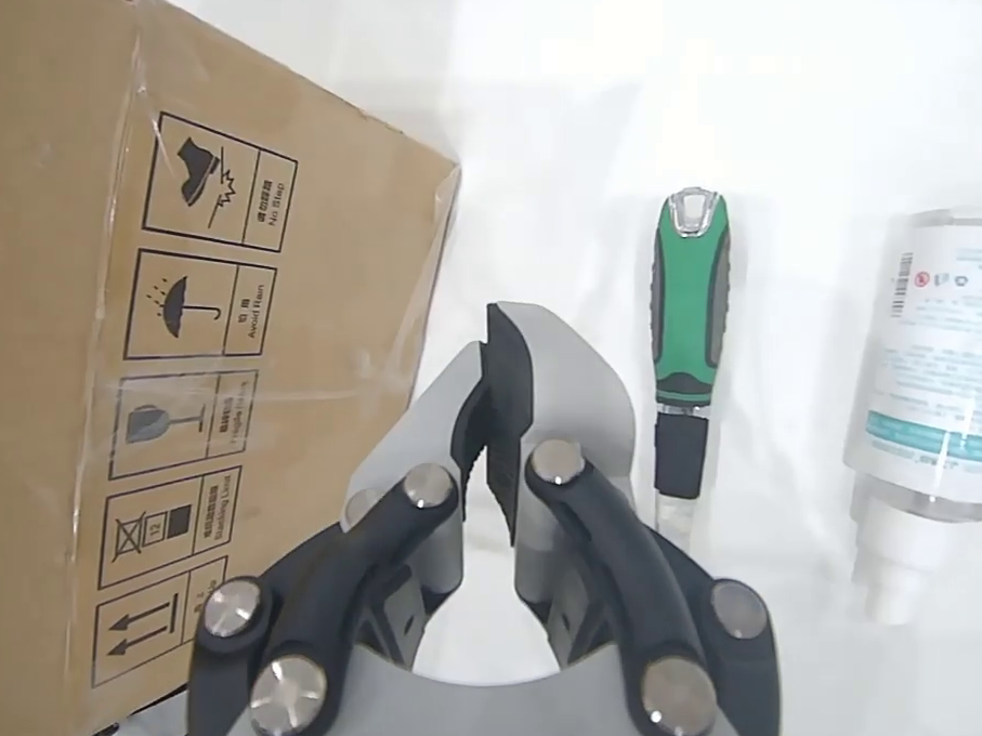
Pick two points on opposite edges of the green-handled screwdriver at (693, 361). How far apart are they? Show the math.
Physical span ≈ 2.5 cm
Edge pixels: (652, 360), (719, 363)
Span in the image = sqrt((719 - 652)^2 + (363 - 360)^2) = 67 px
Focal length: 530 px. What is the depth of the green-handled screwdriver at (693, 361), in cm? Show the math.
Distance from the camera = focal length * physical span / span in the image = 530 * 2.5 / 67 = 19.8 cm
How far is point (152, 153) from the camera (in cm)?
14.4
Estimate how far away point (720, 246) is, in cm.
20.1
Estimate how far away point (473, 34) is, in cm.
27.2
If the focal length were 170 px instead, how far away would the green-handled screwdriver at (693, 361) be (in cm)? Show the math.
Distance from the camera = focal length * physical span / span in the image = 170 * 2.5 / 67 = 6.3 cm
